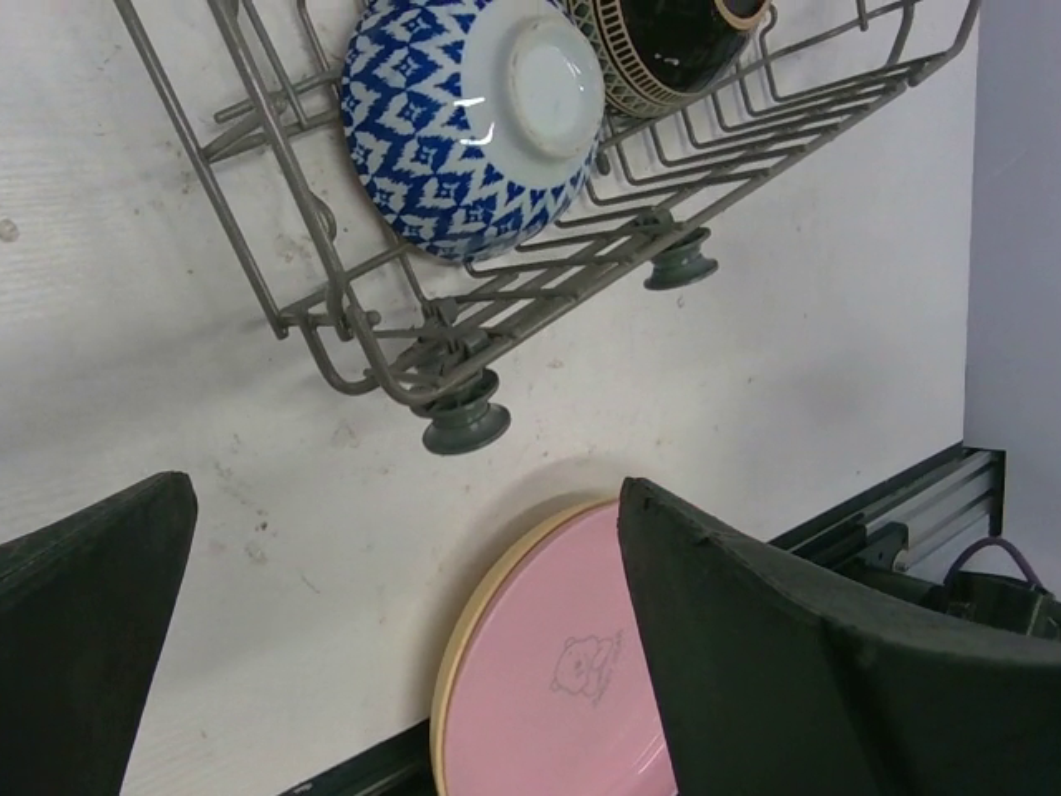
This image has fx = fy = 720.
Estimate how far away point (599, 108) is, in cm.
27.0
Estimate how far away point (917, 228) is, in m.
0.570
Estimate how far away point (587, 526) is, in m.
0.350
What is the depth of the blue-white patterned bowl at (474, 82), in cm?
27.1
